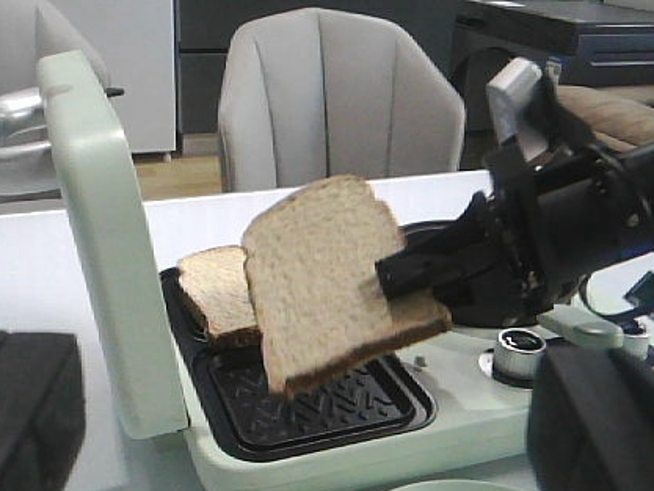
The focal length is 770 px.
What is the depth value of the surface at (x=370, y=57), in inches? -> Along the camera's viewing axis, the surface at (x=370, y=57) is 57.4 in out.
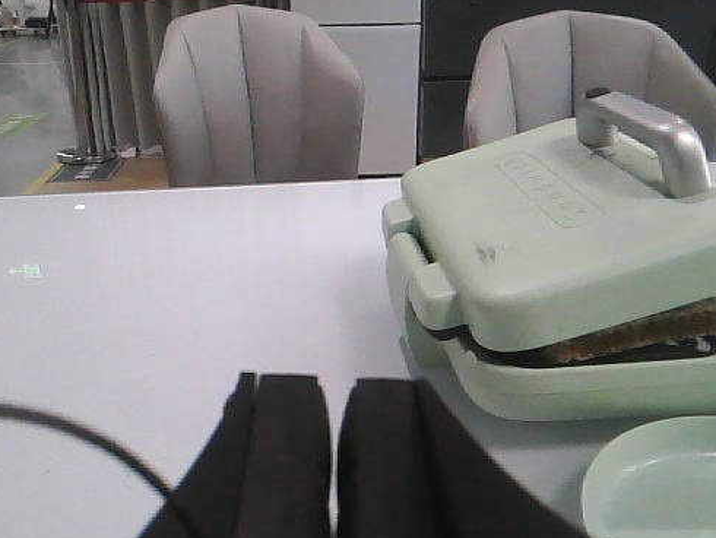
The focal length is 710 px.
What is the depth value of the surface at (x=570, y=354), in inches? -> Along the camera's viewing axis, the surface at (x=570, y=354) is 15.0 in out.
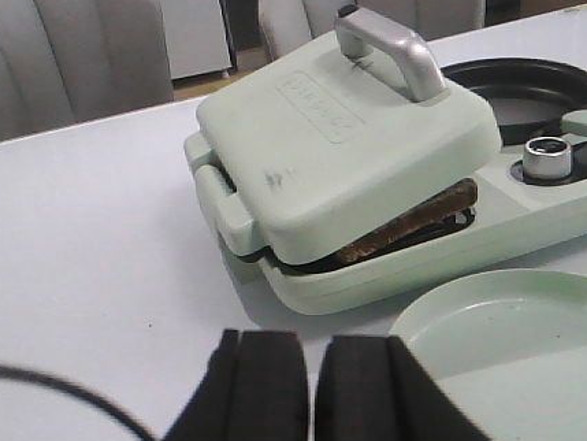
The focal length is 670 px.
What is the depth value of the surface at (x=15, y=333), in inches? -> Along the camera's viewing axis, the surface at (x=15, y=333) is 20.0 in out.
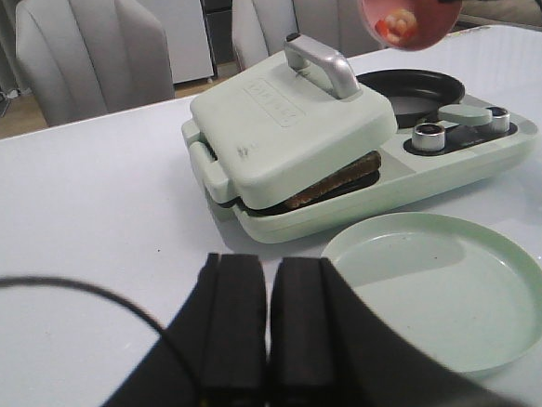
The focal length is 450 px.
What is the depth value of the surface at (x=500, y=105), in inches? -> Along the camera's viewing axis, the surface at (x=500, y=105) is 27.3 in out.
